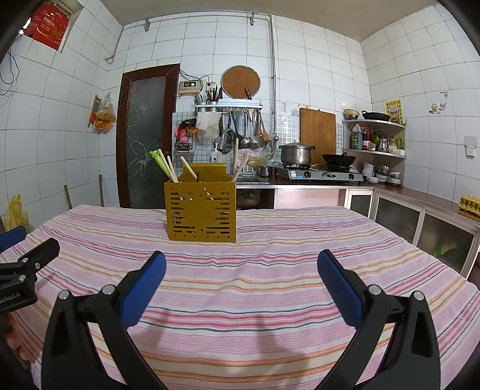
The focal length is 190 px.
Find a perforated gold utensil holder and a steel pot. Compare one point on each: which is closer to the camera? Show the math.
Perforated gold utensil holder: at (200, 210), depth ≈ 38.0 cm
Steel pot: at (295, 154), depth ≈ 132.7 cm
Compare the depths: 38.0 < 132.7
Closer to the camera: perforated gold utensil holder
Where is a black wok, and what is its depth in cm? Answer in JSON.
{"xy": [338, 159], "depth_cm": 136.9}
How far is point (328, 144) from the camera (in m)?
1.73
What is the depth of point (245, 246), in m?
0.36
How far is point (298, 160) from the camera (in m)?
1.33
